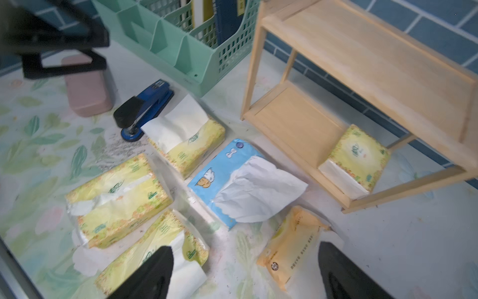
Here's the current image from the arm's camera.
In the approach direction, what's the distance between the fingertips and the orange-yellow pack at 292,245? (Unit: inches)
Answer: 5.0 in
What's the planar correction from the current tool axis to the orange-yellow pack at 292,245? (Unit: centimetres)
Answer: right 8.3 cm, down 16.4 cm
